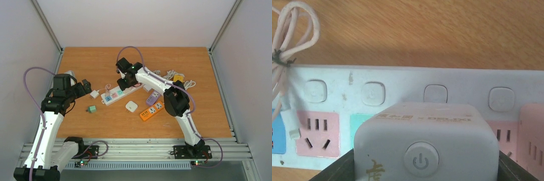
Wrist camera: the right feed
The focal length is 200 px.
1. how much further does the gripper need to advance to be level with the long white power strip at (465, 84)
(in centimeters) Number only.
4.3
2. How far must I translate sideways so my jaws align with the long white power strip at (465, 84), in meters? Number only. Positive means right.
+0.025
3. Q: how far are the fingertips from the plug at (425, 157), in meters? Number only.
0.027
